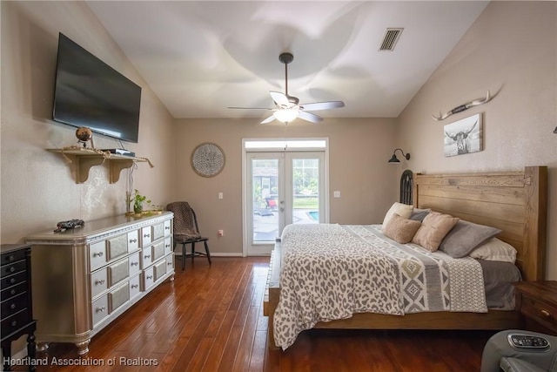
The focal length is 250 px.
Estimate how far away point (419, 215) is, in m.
3.12
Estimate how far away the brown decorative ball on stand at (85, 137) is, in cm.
232.0
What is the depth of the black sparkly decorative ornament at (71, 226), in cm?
220.3
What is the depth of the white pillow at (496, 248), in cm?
218.9
